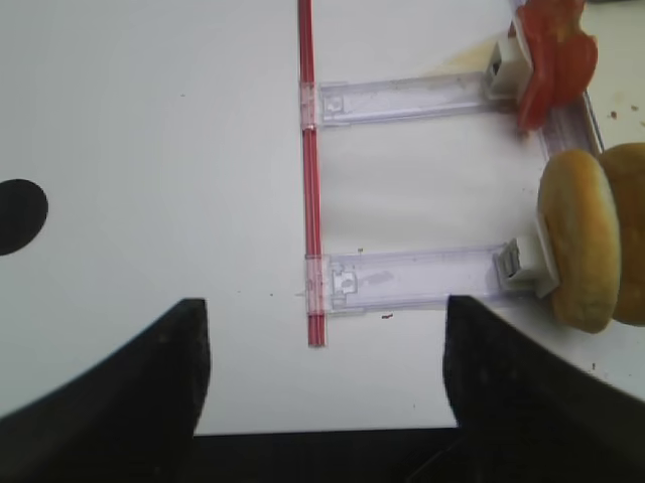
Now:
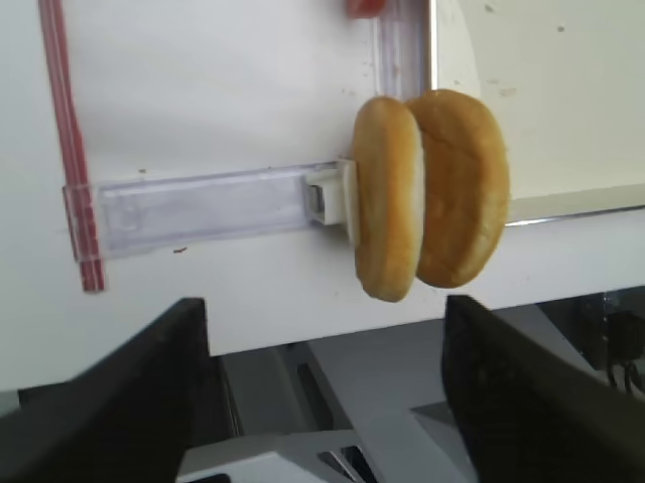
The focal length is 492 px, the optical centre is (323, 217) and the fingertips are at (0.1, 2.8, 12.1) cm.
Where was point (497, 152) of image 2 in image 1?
out of view
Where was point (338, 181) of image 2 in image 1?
[529, 232]
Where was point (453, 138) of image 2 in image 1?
[634, 171]
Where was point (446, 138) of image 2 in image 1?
[626, 173]
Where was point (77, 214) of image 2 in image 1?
[310, 277]
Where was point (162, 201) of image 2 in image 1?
[375, 272]
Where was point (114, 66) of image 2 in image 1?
[348, 176]
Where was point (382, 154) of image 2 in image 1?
[569, 181]
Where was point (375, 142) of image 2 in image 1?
[561, 174]
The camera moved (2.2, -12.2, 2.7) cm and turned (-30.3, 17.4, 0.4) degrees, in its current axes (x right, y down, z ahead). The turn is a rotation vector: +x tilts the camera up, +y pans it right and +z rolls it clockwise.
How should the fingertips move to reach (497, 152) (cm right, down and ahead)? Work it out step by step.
Match in image 1: out of view, so can't triangulate
Estimated depth ≈ 19.2 cm
Right of the camera = (x - centre x) · depth / focal length = (497 - 323) · 19.2 / 492 = 6.8 cm
Down from the camera = (y - centre y) · depth / focal length = (152 - 217) · 19.2 / 492 = -2.5 cm
Offset = (right, down, depth) - fingertips = (6.8, -2.5, 19.2) - (0.1, 2.8, 12.1) = (6.7, -5.3, 7.1) cm
Between the fingers? no
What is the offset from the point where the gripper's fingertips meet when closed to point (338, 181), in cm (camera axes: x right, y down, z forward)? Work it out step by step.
Match in image 1: (529, 232)
Lens distortion: small
With the camera's turn undone = (529, 232) rotated by (30.3, -17.4, -0.4) degrees = (380, -43)
Shift in y = -43 - 181 = -224 px
Pixels from centre = -43 - 217 = -260 px
Depth = (focal length · move down - pixels from centre · move ahead) / shift = (492 · (-12.2) - (-260) · 2.7) / (-224) = (-6002.4 - (-702)) / (-224) = -5300.4 / (-224) = 23.7 cm
Right of the camera = (x - centre x) · depth / focal length = (338 - 323) · 23.7 / 492 = 0.7 cm
Down from the camera = (y - centre y) · depth / focal length = (181 - 217) · 23.7 / 492 = -1.7 cm
Offset = (right, down, depth) - fingertips = (0.7, -1.7, 23.7) - (0.1, 2.8, 12.1) = (0.6, -4.5, 11.6) cm
Between the fingers? no
